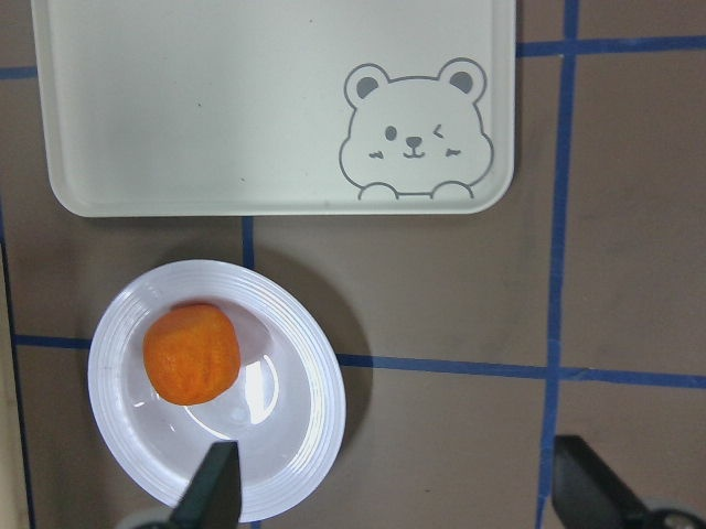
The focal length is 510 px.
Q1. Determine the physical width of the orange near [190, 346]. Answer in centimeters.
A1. about 6.9 cm

